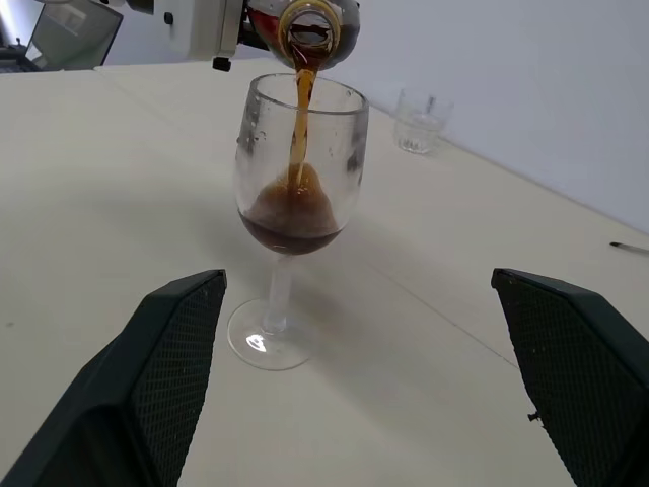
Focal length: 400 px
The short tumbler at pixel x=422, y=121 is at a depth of 64 cm.
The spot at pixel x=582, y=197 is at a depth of 64 cm.
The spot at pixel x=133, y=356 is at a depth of 6 cm.
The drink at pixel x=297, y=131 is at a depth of 19 cm.
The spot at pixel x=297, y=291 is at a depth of 34 cm.
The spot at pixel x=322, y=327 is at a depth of 32 cm.
